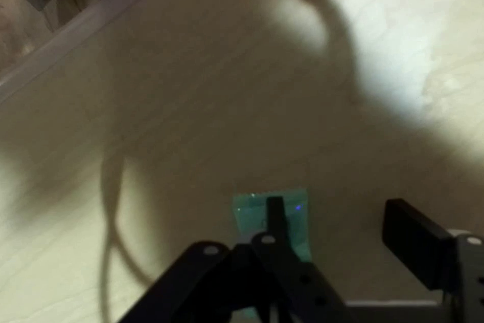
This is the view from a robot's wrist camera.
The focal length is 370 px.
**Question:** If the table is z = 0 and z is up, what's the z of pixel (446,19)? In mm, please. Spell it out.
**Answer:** Zero millimetres

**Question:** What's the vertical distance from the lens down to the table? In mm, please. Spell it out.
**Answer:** One hundred eighty millimetres

